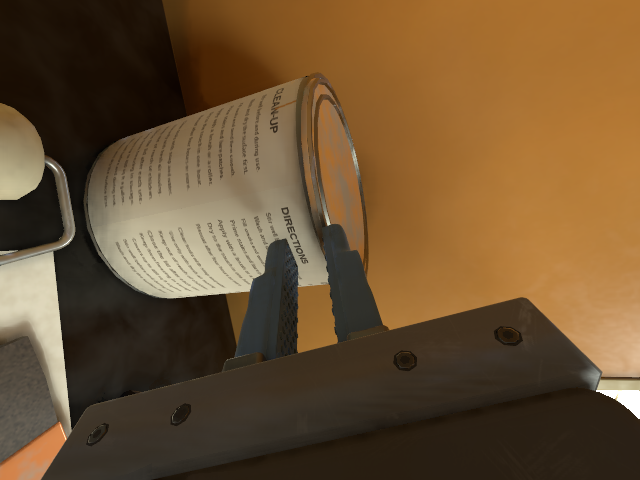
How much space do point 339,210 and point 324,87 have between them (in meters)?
0.091

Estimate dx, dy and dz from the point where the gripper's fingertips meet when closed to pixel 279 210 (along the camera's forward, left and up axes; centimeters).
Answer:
(2.2, 1.9, 2.2)

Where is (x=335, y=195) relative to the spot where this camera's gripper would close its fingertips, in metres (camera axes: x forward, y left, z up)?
(0.040, -0.016, 0.034)

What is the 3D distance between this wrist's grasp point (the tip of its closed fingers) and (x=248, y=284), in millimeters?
97

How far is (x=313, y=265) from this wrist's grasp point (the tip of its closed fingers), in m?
0.045

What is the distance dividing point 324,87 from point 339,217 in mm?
96

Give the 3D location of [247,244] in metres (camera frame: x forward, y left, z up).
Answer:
(0.193, 0.049, -0.003)

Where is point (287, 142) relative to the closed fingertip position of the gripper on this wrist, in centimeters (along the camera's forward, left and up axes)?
(1.6, 1.4, 6.2)

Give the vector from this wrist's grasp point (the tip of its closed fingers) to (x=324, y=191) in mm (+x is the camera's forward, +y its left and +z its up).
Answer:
(16, -8, 33)

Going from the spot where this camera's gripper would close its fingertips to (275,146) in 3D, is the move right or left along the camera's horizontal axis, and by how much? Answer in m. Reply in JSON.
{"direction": "left", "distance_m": 0.021}

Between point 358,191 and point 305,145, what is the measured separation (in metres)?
0.141

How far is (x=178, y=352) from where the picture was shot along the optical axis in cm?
29.2

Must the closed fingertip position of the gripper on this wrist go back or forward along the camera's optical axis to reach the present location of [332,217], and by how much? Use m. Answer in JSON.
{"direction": "forward", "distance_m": 0.025}

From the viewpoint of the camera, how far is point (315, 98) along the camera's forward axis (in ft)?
0.589

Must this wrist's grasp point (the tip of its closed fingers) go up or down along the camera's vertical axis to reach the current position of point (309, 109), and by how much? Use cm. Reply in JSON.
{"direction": "up", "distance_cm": 7.7}

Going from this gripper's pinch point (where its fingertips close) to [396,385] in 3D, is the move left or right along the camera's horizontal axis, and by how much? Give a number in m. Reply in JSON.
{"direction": "right", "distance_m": 0.020}

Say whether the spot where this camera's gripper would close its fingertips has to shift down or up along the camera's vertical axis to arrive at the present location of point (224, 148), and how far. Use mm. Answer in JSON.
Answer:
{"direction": "up", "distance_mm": 64}

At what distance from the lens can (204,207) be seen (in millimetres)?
191

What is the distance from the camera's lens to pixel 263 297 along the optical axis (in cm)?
11.1

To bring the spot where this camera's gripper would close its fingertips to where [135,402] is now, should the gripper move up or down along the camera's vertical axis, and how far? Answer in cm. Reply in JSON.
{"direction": "down", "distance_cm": 3.6}
